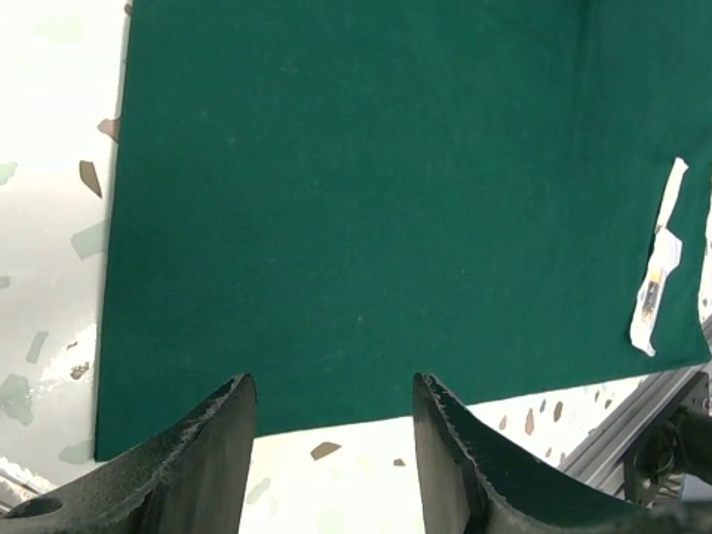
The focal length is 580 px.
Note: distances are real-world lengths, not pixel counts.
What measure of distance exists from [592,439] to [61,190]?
43.9 centimetres

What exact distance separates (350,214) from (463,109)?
0.324 ft

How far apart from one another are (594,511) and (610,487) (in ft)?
1.680

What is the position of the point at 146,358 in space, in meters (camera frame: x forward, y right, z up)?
(0.208, -0.076, -0.033)

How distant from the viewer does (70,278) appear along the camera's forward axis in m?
0.190

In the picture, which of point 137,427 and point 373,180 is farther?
point 373,180

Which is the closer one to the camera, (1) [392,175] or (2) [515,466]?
(2) [515,466]

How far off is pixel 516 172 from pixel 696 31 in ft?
1.055

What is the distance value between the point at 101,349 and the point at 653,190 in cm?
46.5

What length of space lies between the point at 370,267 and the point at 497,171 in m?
0.114

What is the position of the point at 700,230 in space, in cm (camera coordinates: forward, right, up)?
(58.6, 35.6, 3.8)

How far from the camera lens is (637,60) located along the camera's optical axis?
0.452m

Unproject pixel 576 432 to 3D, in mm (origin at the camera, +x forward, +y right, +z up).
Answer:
(449, 174, -131)

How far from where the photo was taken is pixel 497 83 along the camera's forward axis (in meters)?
0.333

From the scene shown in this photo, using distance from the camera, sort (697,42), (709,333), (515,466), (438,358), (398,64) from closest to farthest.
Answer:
1. (515,466)
2. (398,64)
3. (438,358)
4. (697,42)
5. (709,333)

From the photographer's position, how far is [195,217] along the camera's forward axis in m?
0.217

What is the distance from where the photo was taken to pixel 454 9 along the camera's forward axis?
0.996 ft

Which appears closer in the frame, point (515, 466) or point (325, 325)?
point (515, 466)

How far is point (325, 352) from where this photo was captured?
0.265 m

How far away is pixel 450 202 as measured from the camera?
1.033 ft

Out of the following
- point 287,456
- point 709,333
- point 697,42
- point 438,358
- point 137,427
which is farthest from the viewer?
point 709,333

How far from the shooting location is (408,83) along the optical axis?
28.5 centimetres

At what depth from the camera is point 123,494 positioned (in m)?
0.076
